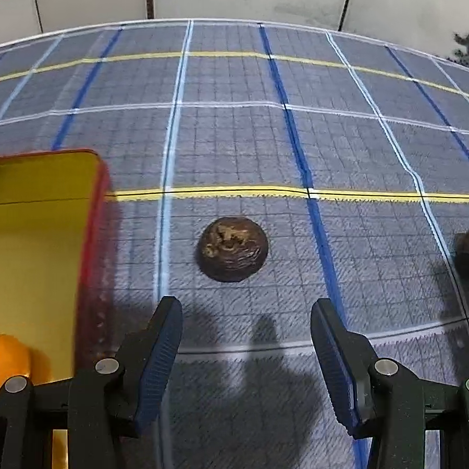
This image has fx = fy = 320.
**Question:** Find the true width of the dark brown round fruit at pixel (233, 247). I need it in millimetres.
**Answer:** Around 40 mm, I'd say.

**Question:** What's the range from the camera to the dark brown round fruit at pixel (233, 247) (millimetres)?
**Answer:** Roughly 174 mm from the viewpoint.

